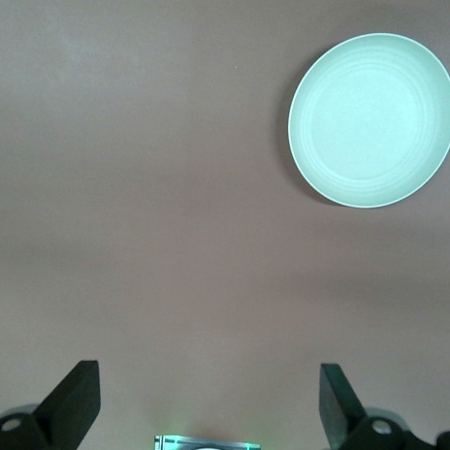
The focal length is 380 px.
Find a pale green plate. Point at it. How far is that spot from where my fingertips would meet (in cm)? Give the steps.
Where the fingertips would meet: pixel (213, 370), depth: about 16.4 cm
Pale green plate: pixel (374, 109), depth: about 51.8 cm
Ahead = object depth - fingertip depth = 51.8 - 16.4 = 35.4 cm
Right of the fingertips: about 20.0 cm
Down from the fingertips: about -23.3 cm
Distance = sqrt(ahead^2 + right^2 + down^2) = sqrt(35.4^2 + 20.0^2 + (-23.3)^2) = 46.9 cm
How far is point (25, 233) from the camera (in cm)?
57.6
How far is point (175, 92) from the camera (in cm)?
51.7
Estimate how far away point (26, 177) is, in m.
0.552
